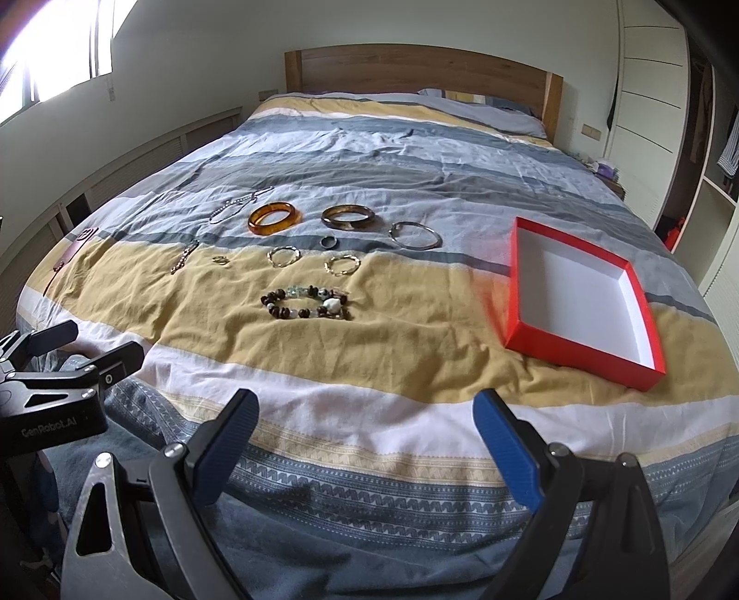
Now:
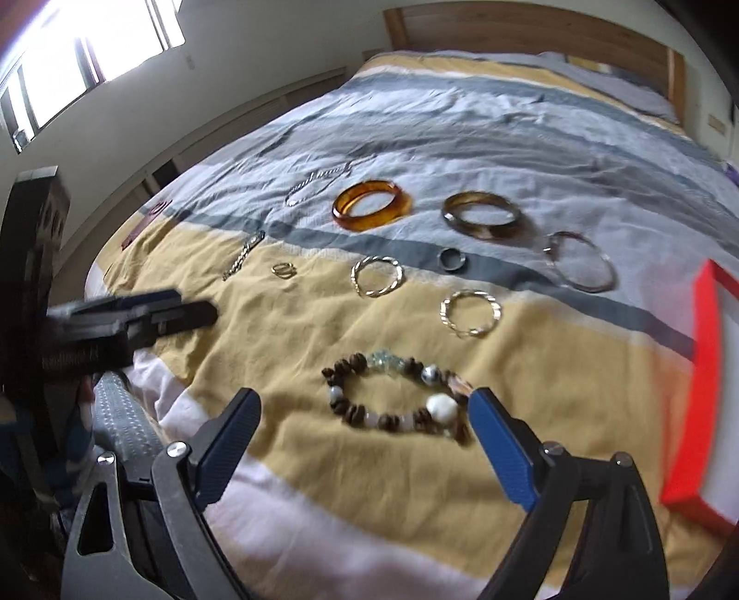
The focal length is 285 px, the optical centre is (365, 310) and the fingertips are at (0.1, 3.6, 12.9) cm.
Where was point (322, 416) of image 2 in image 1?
[264, 320]
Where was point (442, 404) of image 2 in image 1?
[331, 301]
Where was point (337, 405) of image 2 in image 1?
[272, 309]
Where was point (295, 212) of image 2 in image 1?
[220, 226]
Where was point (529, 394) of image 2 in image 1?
[382, 295]
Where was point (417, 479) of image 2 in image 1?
[326, 338]
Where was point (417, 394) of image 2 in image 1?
[317, 303]
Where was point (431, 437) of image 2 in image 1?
[329, 318]
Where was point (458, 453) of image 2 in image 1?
[346, 321]
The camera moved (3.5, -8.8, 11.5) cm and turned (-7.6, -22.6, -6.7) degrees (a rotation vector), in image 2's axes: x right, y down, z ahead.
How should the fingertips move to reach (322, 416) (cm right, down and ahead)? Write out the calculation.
Same point in image 1: (264, 320)
Lens distortion: small
With the camera's turn undone = (264, 320) rotated by (7.6, 22.6, 6.7) degrees = (382, 277)
Parallax in y = 277 - 416 = -139 px
Pixels from centre = 277 - 310 = -33 px
Depth = (focal length × move down - pixels from centre × move ahead) / parallax = (285 × (-8.8) - (-33) × 11.5) / (-139) = (-2508 - (-379.5)) / (-139) = -2128.5 / (-139) = 15.3 cm
Right of the camera ≈ -2.5 cm
Down from the camera ≈ 6.0 cm
Offset = (right, down, depth) - fingertips = (-2.5, 6.0, 15.3) - (0.1, 3.6, 12.9) = (-2.6, 2.4, 2.4) cm
Between the fingers? no
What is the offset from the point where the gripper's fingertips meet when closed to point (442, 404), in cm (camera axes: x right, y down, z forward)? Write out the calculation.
Same point in image 1: (331, 301)
Lens distortion: small
With the camera's turn undone = (331, 301) rotated by (7.6, 22.6, 6.7) degrees = (450, 264)
Parallax in y = 264 - 404 = -140 px
Pixels from centre = 264 - 310 = -46 px
Depth = (focal length × move down - pixels from centre × move ahead) / parallax = (285 × (-8.8) - (-46) × 11.5) / (-140) = (-2508 - (-529)) / (-140) = -1979 / (-140) = 14.1 cm
Right of the camera ≈ 4.1 cm
Down from the camera ≈ 4.9 cm
Offset = (right, down, depth) - fingertips = (4.1, 4.9, 14.1) - (0.1, 3.6, 12.9) = (4.0, 1.3, 1.2) cm
Between the fingers? maybe
